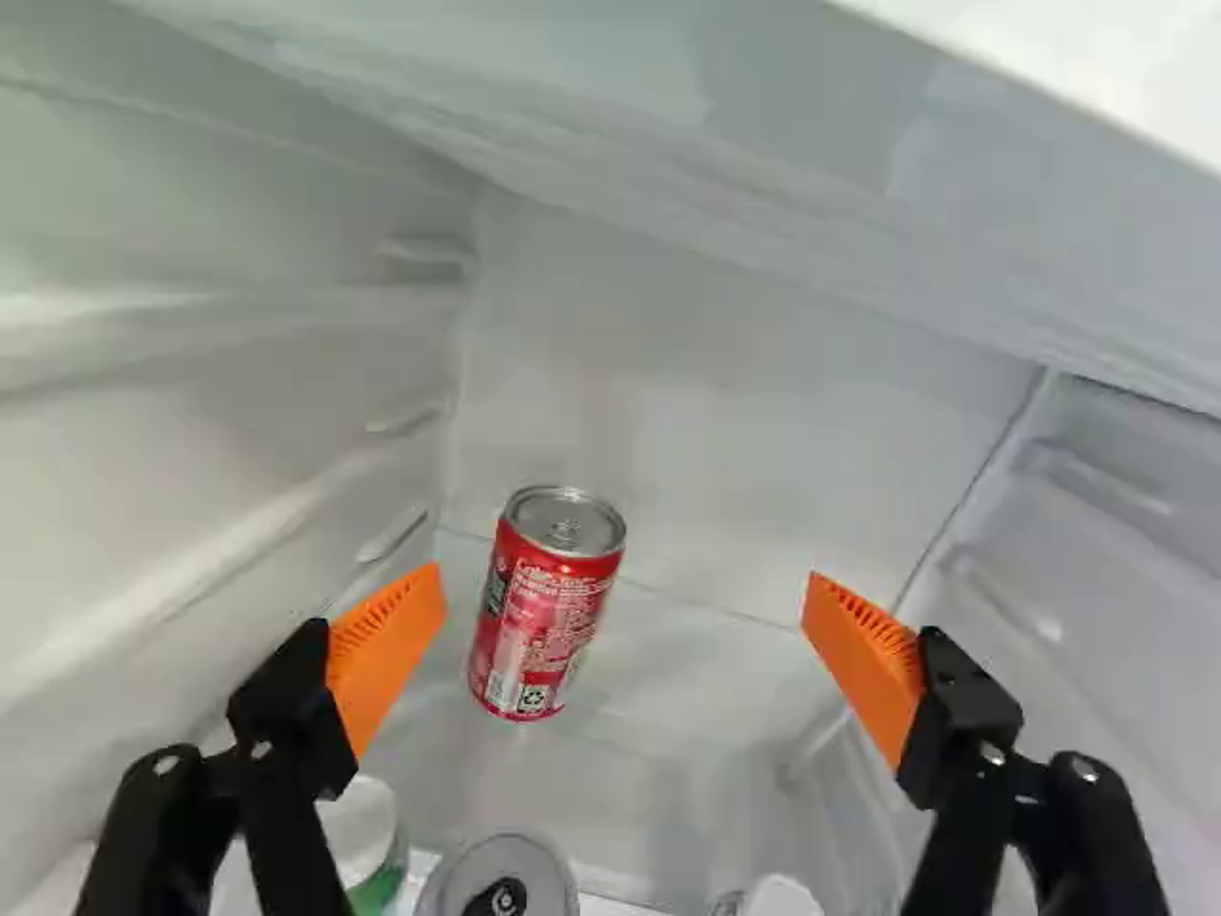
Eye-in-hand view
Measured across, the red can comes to 2.1 in.
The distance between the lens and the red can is 7.5 in.
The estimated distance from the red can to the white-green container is 5.0 in.
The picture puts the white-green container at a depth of 7.6 in.
